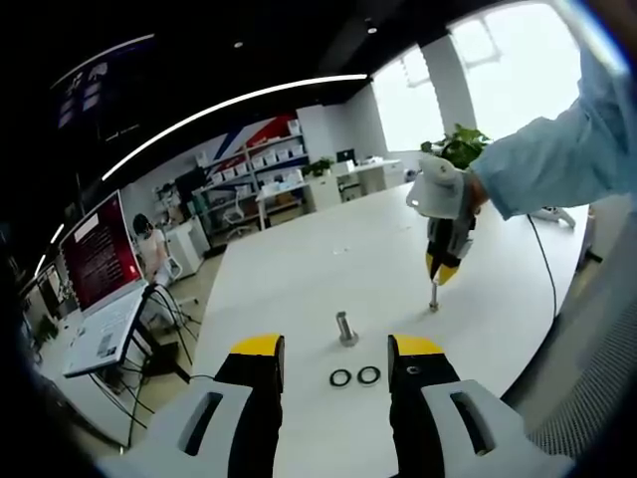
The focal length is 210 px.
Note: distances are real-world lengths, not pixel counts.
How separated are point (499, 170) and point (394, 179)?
3.283m

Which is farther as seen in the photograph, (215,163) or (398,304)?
(215,163)

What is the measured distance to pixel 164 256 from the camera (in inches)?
66.96

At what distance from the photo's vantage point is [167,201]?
12.352ft

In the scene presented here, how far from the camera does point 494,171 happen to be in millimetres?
211

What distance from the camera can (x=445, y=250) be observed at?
11.52 inches

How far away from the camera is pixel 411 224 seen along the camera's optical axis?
28.91 inches

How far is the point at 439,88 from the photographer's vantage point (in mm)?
1995

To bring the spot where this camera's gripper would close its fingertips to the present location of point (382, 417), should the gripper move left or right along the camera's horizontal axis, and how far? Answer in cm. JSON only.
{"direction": "right", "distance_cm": 7.0}

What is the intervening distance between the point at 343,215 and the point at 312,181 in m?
2.096

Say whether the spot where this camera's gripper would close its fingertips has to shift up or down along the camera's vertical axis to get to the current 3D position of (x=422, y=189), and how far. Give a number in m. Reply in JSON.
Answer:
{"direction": "up", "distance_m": 0.117}

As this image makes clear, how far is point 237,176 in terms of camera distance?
4744 millimetres

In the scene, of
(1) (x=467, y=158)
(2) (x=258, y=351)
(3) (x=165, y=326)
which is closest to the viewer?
(2) (x=258, y=351)

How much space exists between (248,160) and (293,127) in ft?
4.610

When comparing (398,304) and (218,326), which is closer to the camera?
(398,304)

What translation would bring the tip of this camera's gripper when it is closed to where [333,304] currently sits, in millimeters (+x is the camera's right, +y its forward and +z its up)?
(7, 332, -85)

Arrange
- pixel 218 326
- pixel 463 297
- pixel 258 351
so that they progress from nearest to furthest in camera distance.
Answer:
pixel 258 351 < pixel 463 297 < pixel 218 326

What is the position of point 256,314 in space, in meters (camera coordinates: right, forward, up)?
(-0.189, 0.481, -0.176)

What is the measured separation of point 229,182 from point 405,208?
5.045 m

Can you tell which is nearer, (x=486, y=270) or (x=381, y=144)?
(x=486, y=270)

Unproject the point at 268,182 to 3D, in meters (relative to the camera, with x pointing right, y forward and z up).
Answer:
(-1.613, 5.012, 1.528)

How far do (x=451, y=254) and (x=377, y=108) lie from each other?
4507 millimetres

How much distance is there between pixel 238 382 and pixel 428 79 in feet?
11.439

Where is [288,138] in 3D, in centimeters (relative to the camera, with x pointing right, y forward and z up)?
(-111.5, 481.0, 264.5)

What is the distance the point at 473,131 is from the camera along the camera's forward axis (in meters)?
0.718

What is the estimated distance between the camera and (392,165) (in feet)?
10.387

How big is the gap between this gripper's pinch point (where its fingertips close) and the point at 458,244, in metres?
0.235
